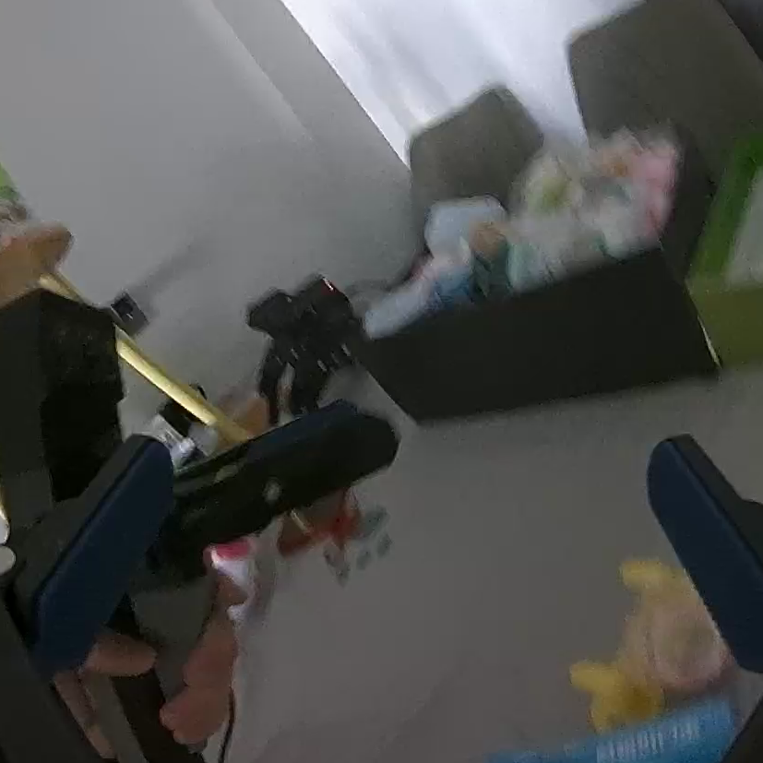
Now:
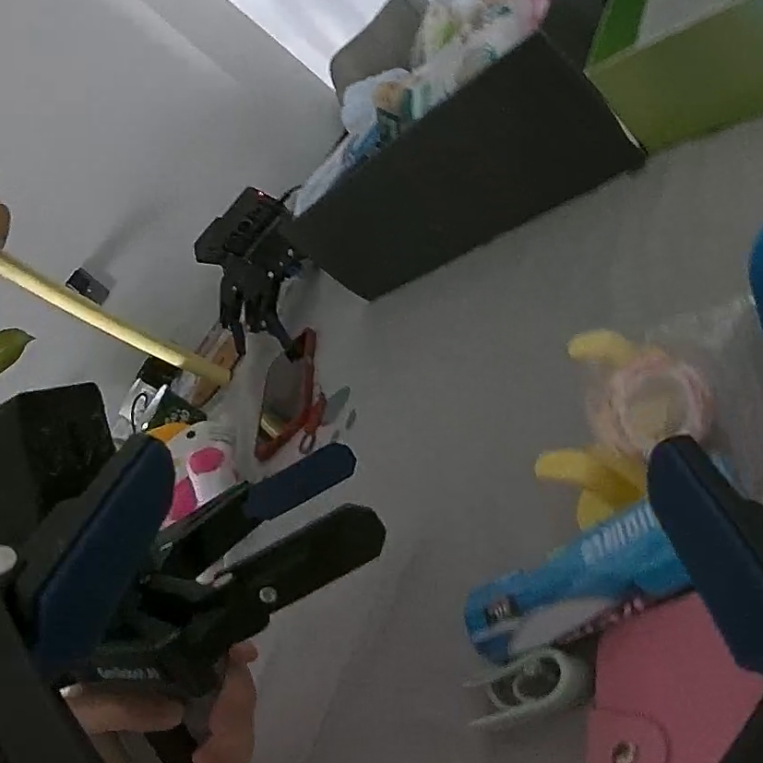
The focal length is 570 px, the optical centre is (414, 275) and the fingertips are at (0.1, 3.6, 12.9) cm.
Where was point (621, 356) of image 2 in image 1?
[665, 592]
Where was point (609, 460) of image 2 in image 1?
[636, 680]
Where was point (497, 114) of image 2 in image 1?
[594, 306]
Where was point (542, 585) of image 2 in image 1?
out of view
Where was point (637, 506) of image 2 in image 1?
[651, 728]
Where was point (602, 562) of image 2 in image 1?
out of view
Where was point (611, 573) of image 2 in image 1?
out of view
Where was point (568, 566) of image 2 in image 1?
[581, 760]
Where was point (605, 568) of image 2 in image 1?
out of view
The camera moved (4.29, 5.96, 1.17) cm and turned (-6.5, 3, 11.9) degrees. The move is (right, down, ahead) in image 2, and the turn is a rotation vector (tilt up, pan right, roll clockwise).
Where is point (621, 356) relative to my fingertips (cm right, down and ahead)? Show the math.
Match in image 1: (665, 592)
Lens distortion: too large to triangulate
Depth by eye: about 21.6 cm
Right of the camera: about 8.3 cm
Down from the camera: about 3.2 cm
Offset = (right, down, depth) - fingertips = (8.3, 3.2, 21.6) - (0.1, 3.6, 12.9) = (8.2, -0.4, 8.7) cm
Between the fingers? no
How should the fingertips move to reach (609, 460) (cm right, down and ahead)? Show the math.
Match in image 1: (636, 680)
Lens distortion: too large to triangulate
Depth by eye: about 19.7 cm
Right of the camera: about 7.3 cm
Down from the camera: about 7.0 cm
Offset = (right, down, depth) - fingertips = (7.3, 7.0, 19.7) - (0.1, 3.6, 12.9) = (7.2, 3.4, 6.8) cm
Between the fingers? no
